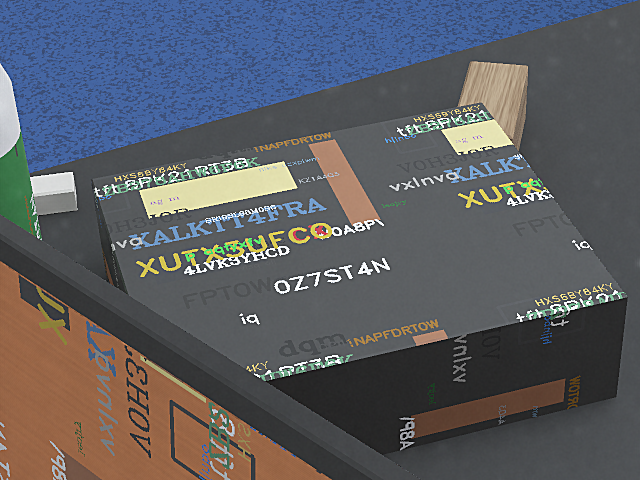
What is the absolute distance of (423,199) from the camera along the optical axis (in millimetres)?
703

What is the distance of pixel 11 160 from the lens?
2.154 ft

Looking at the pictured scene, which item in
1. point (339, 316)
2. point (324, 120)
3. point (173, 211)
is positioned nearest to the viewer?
point (339, 316)

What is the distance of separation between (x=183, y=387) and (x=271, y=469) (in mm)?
33

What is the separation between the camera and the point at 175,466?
396mm

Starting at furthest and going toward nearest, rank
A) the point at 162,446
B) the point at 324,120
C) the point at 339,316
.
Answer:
1. the point at 324,120
2. the point at 339,316
3. the point at 162,446

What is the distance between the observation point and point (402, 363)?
0.624m

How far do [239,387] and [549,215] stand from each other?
0.354m

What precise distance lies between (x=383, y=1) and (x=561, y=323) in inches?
87.78

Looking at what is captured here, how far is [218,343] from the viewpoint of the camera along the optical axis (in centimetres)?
62.5

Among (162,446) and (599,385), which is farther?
(599,385)

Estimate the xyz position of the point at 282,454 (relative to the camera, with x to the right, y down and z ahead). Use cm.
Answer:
(-0.9, 5.2, 35.8)

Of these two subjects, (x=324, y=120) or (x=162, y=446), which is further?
(x=324, y=120)

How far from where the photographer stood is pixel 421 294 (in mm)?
646

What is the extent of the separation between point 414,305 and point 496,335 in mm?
38

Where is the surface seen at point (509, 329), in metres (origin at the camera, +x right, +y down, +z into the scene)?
(0.082, 0.039, 0.631)

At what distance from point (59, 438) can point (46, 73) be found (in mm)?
2274

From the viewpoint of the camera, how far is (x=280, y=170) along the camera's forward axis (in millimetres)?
728

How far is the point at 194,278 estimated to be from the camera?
2.170 ft

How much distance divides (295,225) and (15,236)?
0.933 feet

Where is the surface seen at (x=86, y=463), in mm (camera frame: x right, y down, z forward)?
(-69, 66, 432)

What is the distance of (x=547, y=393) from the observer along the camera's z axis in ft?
2.170

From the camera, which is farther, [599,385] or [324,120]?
[324,120]
